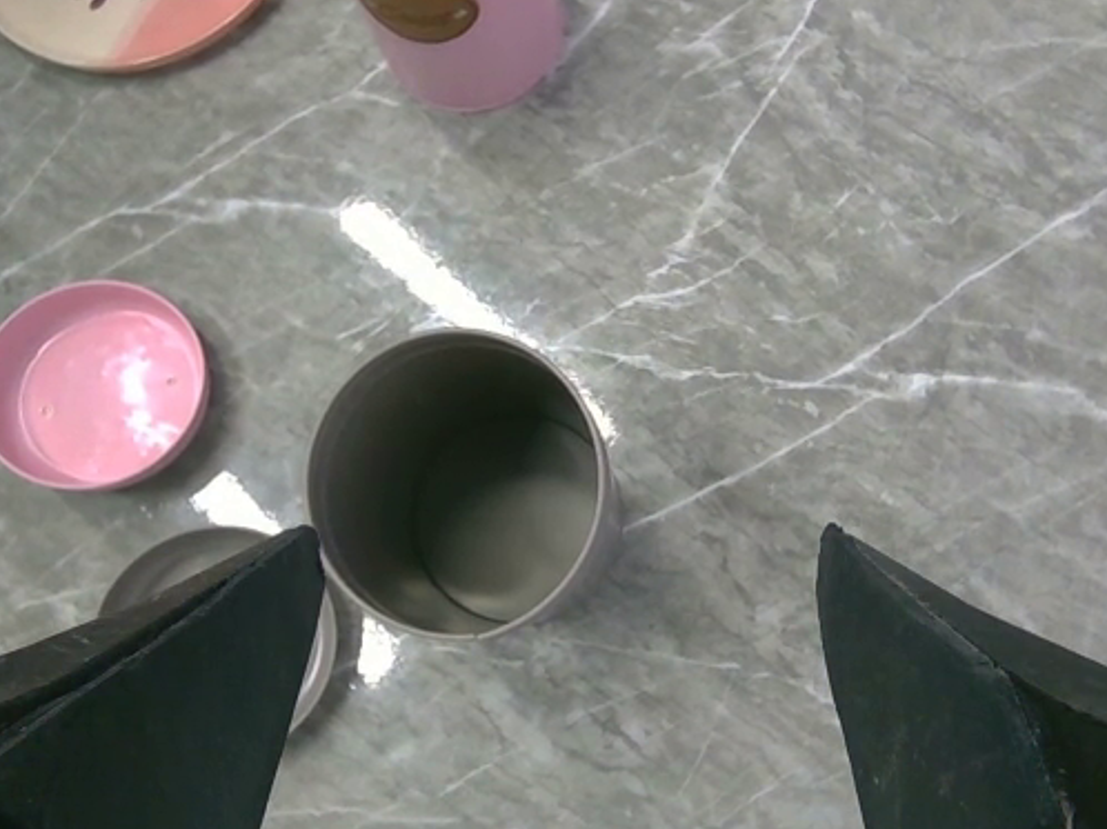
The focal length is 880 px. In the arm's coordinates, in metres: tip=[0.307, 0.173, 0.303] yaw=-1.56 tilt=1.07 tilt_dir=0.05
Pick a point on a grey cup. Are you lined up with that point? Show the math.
Grey cup: pixel (461, 490)
Spot straight below the gripper: (631, 589)
Gap right in the image ≈ -0.086 m
Gap up in the image ≈ 0.050 m
Image right, in the arm's axes = (cos(yaw), sin(yaw)) = (cos(-1.56), sin(-1.56)) = (0.011, -1.000)
Image up, in the arm's axes = (-sin(yaw), cos(yaw)) = (1.000, 0.011)
Move = gap right × image right + gap up × image up = -0.086 × (0.011, -1.000) + 0.050 × (1.000, 0.011) = (0.049, 0.087) m
New position = tip + move = (0.307, 0.173) + (0.049, 0.087) = (0.356, 0.260) m
Length of the move = √(0.049² + 0.087²) = 0.100 m
Lined up (within 0.02 m)? 0.100 ≥ 0.02, so no
